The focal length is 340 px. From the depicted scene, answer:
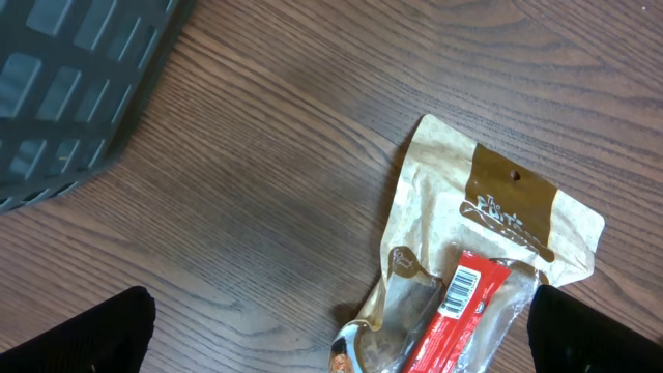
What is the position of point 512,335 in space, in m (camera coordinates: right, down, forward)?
(0.138, 0.114, 0.256)

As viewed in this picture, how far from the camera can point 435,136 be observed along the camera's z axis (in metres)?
0.24

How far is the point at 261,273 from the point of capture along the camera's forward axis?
253mm

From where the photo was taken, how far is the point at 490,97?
0.24 metres

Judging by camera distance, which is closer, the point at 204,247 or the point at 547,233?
the point at 547,233

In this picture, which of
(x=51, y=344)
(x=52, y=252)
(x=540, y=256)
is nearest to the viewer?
(x=51, y=344)

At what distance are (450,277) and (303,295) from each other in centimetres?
10.9

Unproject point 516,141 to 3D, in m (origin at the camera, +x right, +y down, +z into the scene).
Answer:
(0.132, -0.033, 0.241)

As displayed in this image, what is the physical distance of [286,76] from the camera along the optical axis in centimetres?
23.9

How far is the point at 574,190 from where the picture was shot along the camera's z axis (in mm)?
244

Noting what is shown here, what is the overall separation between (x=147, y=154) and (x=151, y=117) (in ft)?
0.09

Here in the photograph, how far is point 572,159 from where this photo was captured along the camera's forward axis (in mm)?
242

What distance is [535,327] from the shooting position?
0.300ft

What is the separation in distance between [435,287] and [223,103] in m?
0.19

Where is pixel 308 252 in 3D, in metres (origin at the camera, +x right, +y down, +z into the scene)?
(-0.018, 0.049, 0.251)

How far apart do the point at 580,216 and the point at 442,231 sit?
0.376 ft

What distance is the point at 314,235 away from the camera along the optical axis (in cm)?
25.0

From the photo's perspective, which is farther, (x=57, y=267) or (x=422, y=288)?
(x=57, y=267)

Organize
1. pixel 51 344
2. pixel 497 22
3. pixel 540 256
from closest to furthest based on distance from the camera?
pixel 51 344
pixel 540 256
pixel 497 22

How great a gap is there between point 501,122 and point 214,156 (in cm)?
20.9

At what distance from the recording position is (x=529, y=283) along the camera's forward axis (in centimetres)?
21.3

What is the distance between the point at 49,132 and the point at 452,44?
0.795ft

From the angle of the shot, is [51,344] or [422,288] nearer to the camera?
[51,344]
